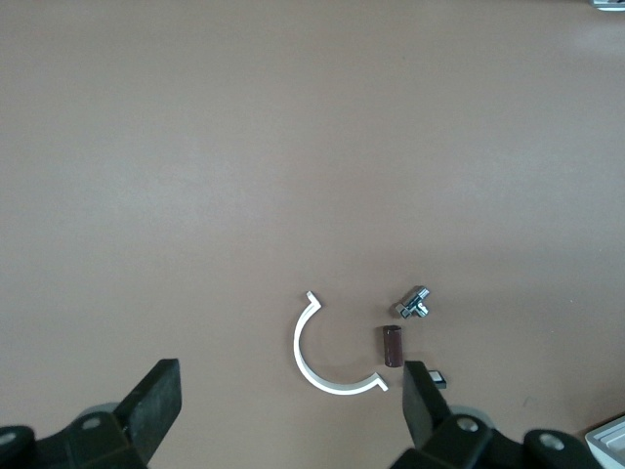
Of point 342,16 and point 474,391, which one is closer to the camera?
point 342,16

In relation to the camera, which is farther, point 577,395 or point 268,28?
point 577,395

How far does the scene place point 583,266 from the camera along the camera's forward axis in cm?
62.3

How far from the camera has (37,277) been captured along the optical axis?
0.597m

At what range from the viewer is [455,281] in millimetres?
618

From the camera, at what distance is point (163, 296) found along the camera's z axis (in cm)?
60.5

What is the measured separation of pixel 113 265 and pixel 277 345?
0.292 m

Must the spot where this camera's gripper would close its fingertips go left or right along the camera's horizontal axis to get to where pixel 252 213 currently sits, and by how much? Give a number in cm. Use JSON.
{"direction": "left", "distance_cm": 9.0}

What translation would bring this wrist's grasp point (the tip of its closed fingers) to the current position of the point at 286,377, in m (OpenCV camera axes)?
(-0.037, 0.165, 0.453)

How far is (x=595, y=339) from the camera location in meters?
0.632

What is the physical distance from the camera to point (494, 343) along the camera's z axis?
625mm

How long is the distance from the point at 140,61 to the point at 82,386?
1.729 ft

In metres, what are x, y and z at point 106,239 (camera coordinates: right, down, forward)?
(-0.331, 0.002, 0.597)

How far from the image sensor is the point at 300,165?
1.970 feet

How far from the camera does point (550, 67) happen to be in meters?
0.604

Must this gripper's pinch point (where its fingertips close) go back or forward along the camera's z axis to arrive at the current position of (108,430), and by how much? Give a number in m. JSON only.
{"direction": "back", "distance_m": 0.058}

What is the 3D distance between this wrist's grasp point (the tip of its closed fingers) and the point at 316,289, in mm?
448

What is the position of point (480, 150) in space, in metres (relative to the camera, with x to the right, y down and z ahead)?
(0.267, -0.142, 0.608)

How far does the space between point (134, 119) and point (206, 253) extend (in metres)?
0.237

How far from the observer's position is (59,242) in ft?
1.952

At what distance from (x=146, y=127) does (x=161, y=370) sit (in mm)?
543

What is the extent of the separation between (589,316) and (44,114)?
93.9cm

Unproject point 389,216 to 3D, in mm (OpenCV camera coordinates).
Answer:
(118, -36, 609)

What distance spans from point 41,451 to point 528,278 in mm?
672
